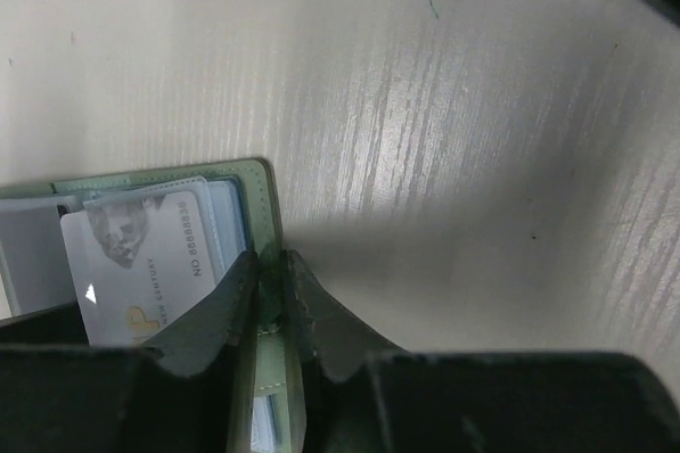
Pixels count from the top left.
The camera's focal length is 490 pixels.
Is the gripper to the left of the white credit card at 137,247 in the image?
No
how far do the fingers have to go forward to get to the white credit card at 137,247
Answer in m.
0.011 m
